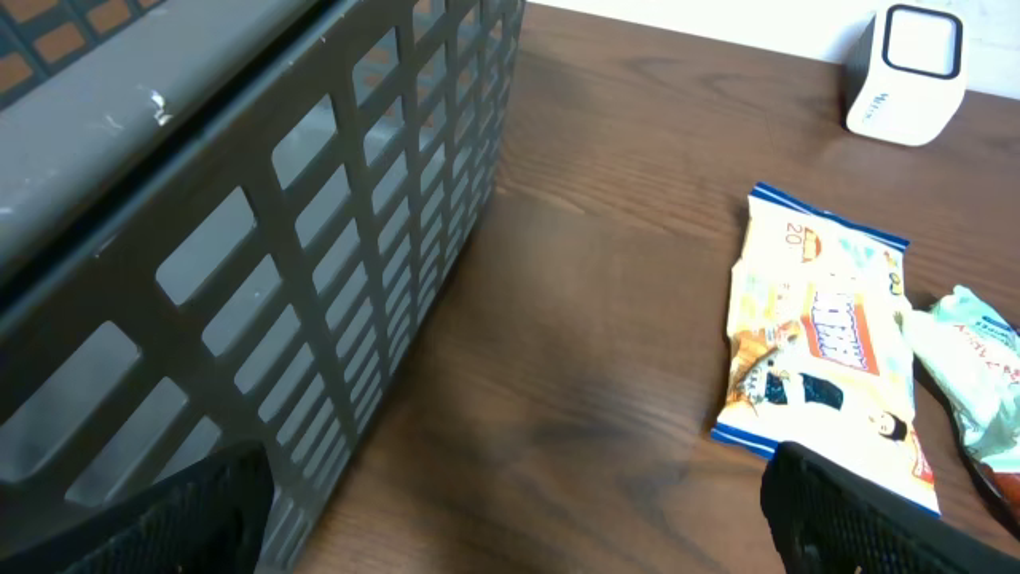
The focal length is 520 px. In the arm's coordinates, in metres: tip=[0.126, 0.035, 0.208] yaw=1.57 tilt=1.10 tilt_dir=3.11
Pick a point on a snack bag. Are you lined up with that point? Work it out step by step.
Snack bag: pixel (821, 345)
Going straight down, the gripper lands: below the image
Offset right in the image ≈ 0.216 m
Offset up in the image ≈ 0.145 m
Image right, in the arm's axes = (cos(yaw), sin(yaw)) = (cos(1.57), sin(1.57)) = (0.001, 1.000)
Image up, in the arm's axes = (-sin(yaw), cos(yaw)) = (-1.000, 0.001)
Move = offset right * image right + offset up * image up = 0.216 * (0.001, 1.000) + 0.145 * (-1.000, 0.001) = (-0.145, 0.216) m
New position = tip + move = (0.126, 0.035) + (-0.145, 0.216) = (-0.019, 0.251) m
Length of the move = sqrt((-0.145)^2 + 0.216^2) = 0.260 m
Lined up (within 0.02 m)? 0.260 >= 0.02, so no
